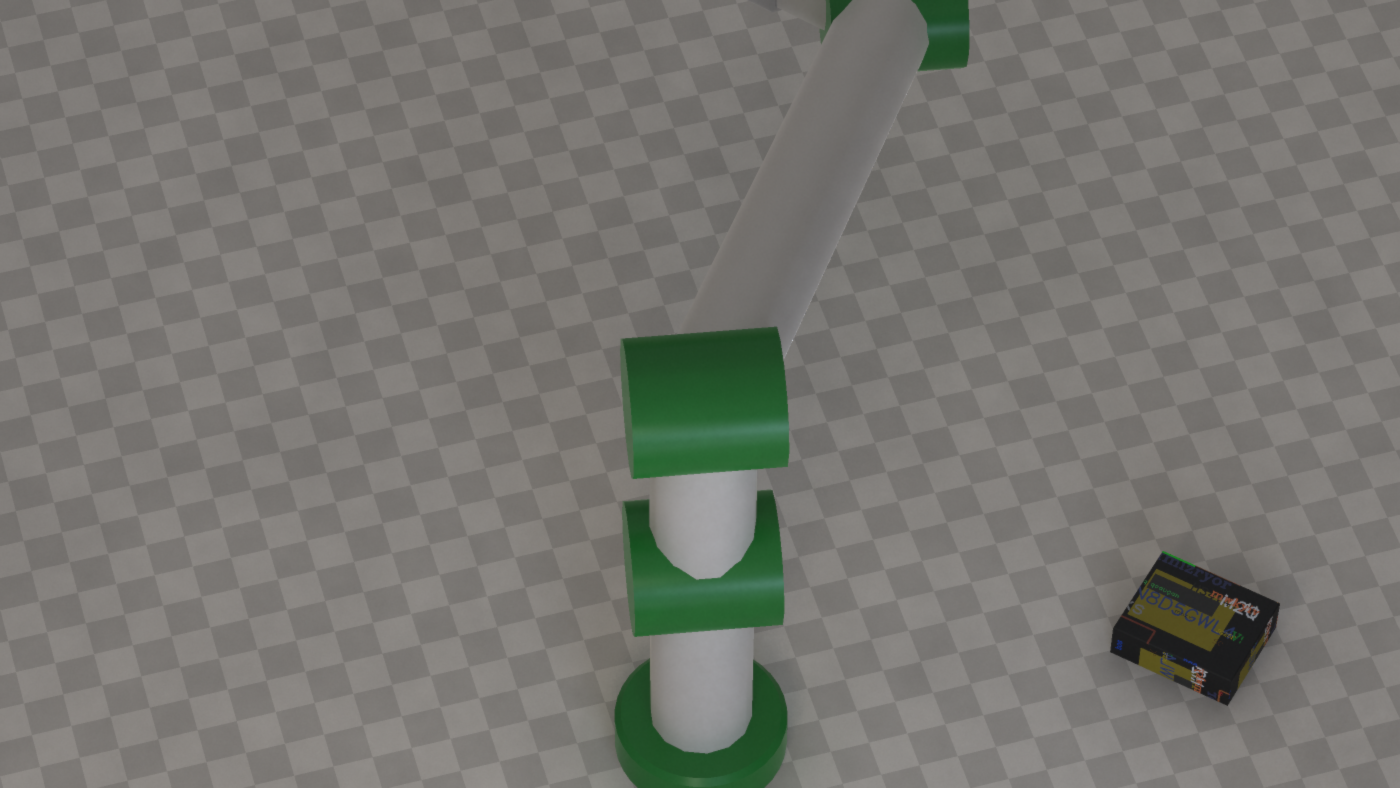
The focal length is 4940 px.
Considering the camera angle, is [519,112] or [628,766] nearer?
[628,766]

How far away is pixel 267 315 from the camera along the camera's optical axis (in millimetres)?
3380

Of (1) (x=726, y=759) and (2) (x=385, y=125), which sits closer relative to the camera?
(1) (x=726, y=759)

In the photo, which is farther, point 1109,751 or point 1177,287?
point 1177,287

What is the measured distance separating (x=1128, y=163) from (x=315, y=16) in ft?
1.946

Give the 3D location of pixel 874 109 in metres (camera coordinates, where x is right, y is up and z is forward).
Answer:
(0.110, 0.180, 3.125)

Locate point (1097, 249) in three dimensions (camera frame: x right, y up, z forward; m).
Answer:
(0.275, 0.100, 3.421)

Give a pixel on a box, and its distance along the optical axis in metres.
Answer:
[1194, 628], 3.185 metres

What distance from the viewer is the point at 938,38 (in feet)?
10.608

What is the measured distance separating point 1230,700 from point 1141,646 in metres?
0.067

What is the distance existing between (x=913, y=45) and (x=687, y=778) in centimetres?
49.9

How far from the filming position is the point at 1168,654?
3174 mm

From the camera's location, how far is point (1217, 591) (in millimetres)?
3204

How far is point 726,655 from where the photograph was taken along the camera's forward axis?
119.61 inches

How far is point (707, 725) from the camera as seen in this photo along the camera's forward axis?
3.090 meters

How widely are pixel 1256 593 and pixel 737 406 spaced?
19.88 inches

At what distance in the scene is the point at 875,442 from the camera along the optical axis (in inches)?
130.47

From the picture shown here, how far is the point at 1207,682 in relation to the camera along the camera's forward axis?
3.174 meters
